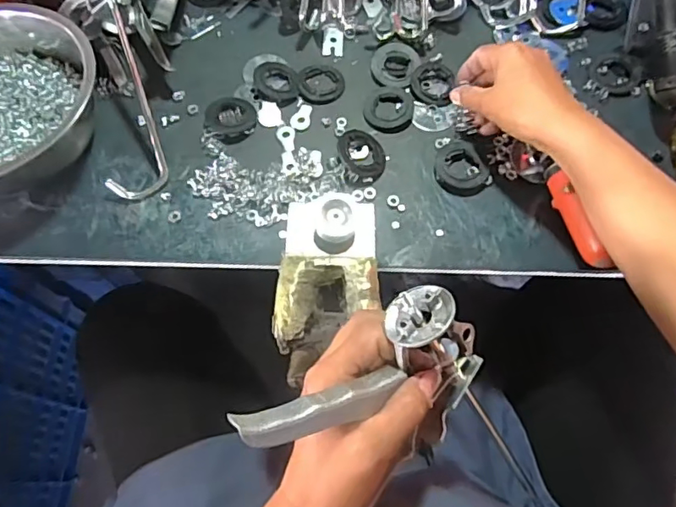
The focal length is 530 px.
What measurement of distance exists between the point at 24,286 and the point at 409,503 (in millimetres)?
652

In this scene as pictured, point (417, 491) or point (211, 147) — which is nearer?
point (417, 491)

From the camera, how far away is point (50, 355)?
85.8cm

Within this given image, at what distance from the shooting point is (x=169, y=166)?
0.479m

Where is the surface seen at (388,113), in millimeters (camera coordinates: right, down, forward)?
(49, -137, 505)

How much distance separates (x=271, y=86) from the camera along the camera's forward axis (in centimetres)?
51.1

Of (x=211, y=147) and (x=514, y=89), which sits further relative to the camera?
(x=211, y=147)

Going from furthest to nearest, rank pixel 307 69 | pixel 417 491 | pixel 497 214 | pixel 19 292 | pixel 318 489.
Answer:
pixel 19 292 > pixel 307 69 > pixel 497 214 > pixel 417 491 > pixel 318 489

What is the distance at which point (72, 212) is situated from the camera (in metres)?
0.462

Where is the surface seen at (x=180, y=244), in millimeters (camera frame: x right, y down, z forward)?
(-134, -10, 451)

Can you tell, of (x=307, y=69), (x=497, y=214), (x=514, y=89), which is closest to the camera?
(x=514, y=89)

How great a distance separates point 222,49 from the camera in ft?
1.770

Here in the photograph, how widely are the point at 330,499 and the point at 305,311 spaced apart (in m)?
0.133

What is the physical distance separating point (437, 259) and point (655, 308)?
0.158 meters

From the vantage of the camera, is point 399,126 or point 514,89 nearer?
point 514,89

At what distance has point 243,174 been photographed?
1.538 ft

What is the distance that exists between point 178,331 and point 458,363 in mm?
307

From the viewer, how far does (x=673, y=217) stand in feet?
1.169

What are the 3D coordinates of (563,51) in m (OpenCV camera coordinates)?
(0.229, -0.208, 0.530)

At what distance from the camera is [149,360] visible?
1.783ft

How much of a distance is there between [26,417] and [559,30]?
88.2 centimetres

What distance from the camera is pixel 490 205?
18.45 inches
